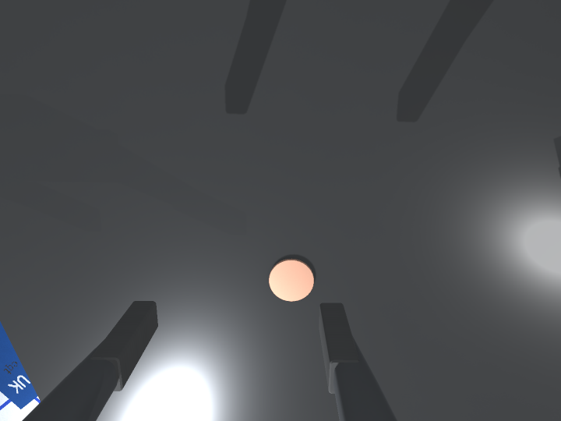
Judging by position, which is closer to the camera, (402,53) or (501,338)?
(402,53)

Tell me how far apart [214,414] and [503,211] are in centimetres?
20.0

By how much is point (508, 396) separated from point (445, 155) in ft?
0.484

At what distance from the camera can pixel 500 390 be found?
0.224 metres

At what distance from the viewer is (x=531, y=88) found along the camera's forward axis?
181 millimetres

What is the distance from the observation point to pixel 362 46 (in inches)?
7.05

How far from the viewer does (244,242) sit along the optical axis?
20.6 centimetres

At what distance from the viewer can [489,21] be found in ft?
0.572

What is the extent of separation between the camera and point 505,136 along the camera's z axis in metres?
0.187

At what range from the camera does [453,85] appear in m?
0.182

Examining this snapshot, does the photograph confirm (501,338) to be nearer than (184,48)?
No

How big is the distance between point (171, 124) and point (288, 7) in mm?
77

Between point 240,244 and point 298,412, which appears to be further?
point 298,412

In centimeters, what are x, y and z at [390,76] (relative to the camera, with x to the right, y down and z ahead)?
(5.1, -6.3, 18.2)

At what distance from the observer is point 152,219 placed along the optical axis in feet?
0.671

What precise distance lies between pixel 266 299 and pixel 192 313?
4.3 cm

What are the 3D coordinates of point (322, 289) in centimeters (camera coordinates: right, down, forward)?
(2.3, 4.3, 21.1)
